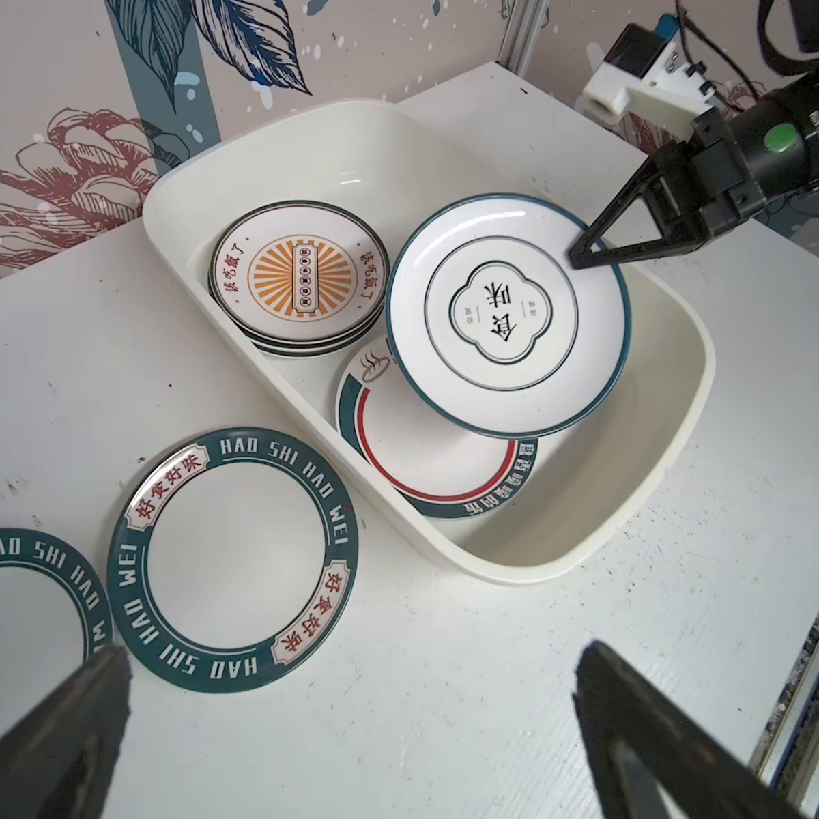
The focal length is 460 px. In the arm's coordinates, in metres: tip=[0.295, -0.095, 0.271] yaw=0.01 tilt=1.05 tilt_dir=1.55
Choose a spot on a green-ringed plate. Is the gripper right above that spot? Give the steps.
Green-ringed plate: pixel (414, 454)
Going straight down, the gripper lands at: (326, 707)
Offset right in the image ≈ 0.072 m
Offset up in the image ≈ 0.171 m
Image right, in the arm's axes = (cos(yaw), sin(yaw)) = (cos(0.01), sin(0.01)) = (1.000, 0.010)
Image up, in the arm's axes = (-sin(yaw), cos(yaw)) = (-0.010, 1.000)
Move = offset right · image right + offset up · image up = 0.072 · (1.000, 0.010) + 0.171 · (-0.010, 1.000) = (0.070, 0.172) m
New position = tip + move = (0.295, -0.095) + (0.070, 0.172) = (0.365, 0.077) m
Distance to move = √(0.070² + 0.172²) = 0.186 m
Lined up (within 0.02 m)? 0.186 ≥ 0.02, so no
